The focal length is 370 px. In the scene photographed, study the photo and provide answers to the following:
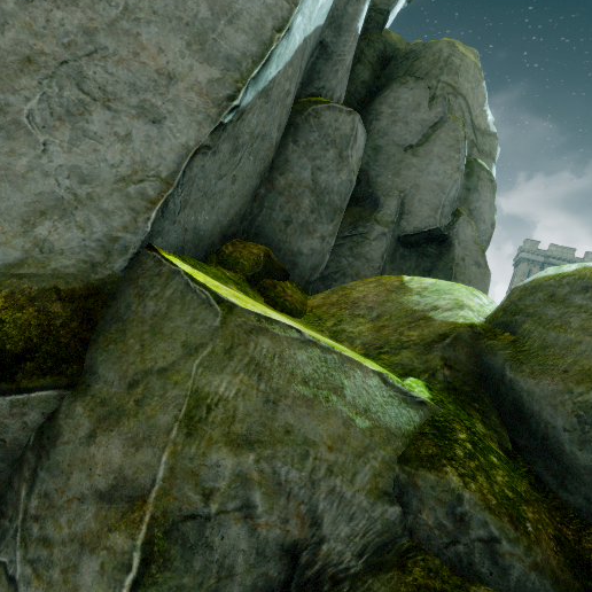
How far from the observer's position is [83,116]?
132 inches

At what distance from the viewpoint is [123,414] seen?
2.34m

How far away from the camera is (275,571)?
2.42 meters

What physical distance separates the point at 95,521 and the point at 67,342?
137 centimetres

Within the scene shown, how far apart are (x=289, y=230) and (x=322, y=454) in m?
4.51

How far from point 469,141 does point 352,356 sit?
888cm

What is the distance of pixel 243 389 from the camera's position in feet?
8.10

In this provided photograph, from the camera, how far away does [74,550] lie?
6.38 ft

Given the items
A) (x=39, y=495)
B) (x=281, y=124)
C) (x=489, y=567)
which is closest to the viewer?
(x=39, y=495)

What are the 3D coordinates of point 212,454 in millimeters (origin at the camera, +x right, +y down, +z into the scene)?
(-502, 944, 2203)

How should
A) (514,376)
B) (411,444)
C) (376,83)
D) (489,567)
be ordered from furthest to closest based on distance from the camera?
(376,83) > (514,376) > (411,444) > (489,567)

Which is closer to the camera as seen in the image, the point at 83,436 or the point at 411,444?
the point at 83,436

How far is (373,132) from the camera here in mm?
9205

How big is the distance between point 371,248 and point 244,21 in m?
5.17

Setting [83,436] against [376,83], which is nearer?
[83,436]

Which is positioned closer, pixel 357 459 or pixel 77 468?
pixel 77 468

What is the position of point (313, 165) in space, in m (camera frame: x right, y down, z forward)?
(0.30, -2.31, 6.42)

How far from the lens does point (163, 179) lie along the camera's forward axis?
3590 mm

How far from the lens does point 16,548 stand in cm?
206

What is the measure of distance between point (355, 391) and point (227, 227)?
3360 millimetres

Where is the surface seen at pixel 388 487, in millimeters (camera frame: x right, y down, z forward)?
(618, 1292, 2599)

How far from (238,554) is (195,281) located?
1885mm

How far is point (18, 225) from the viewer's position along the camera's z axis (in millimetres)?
3118
